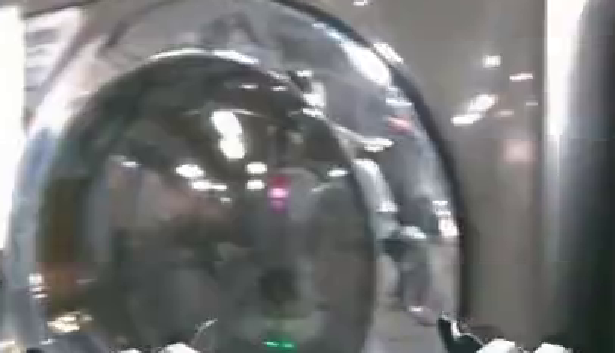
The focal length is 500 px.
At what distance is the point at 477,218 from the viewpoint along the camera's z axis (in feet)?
1.424

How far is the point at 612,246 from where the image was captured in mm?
408

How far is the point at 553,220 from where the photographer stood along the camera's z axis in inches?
16.49

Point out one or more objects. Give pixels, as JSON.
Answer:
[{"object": "door", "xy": [226, 209]}]

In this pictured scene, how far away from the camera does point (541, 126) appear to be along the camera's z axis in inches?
16.71

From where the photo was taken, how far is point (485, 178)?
435mm

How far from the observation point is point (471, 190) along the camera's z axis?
0.439 metres

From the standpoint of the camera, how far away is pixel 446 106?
1.485 feet
